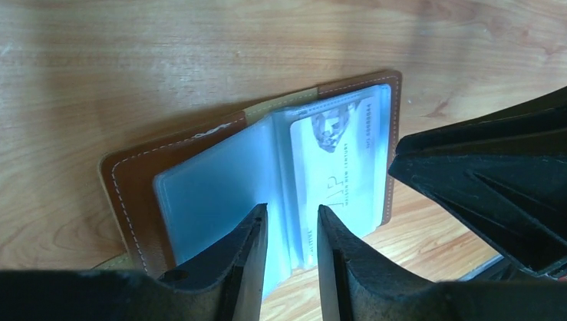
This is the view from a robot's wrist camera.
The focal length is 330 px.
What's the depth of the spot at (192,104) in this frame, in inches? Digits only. 5.2
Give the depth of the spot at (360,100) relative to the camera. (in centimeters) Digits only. 16.9
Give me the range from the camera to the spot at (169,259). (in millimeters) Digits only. 143
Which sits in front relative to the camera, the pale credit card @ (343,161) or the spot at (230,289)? spot at (230,289)
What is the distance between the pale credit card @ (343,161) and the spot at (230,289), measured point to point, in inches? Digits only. 4.7
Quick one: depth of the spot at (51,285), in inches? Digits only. 1.3
